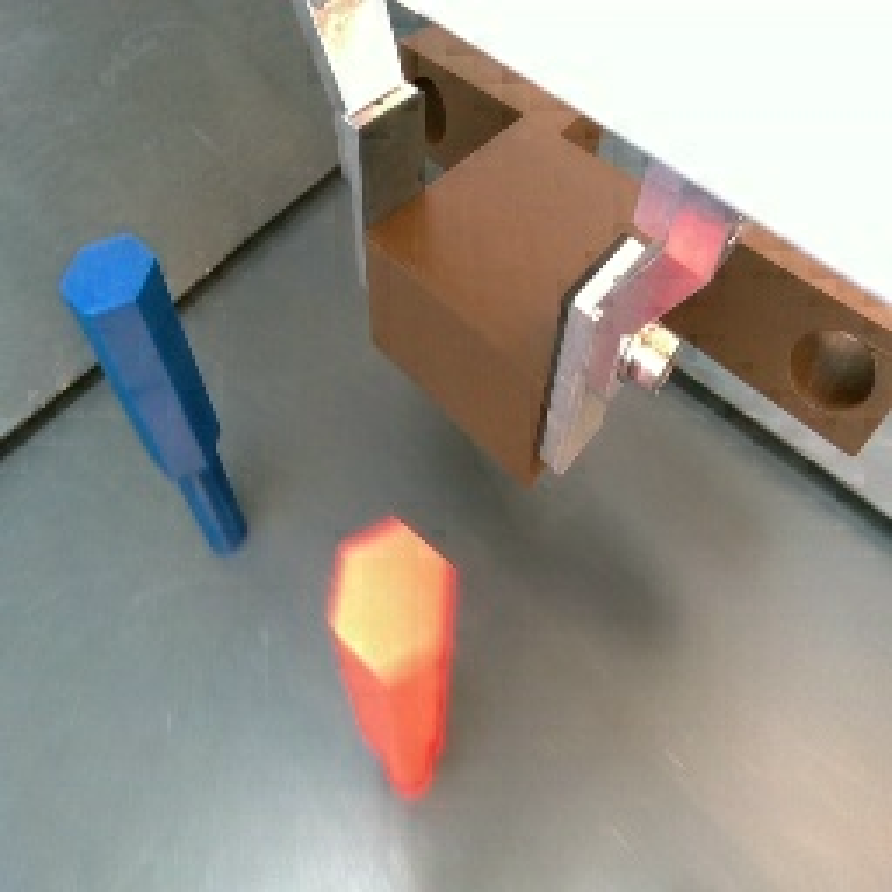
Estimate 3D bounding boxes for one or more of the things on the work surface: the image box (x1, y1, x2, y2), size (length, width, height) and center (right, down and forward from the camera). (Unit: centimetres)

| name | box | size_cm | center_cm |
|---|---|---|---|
| red hexagonal peg | [328, 519, 456, 798] | [2.3, 2.1, 10.1] | [-1.2, 4.9, 13.8] |
| blue hexagonal peg | [59, 233, 247, 554] | [2.2, 1.9, 10.0] | [-8.4, -0.2, 17.3] |

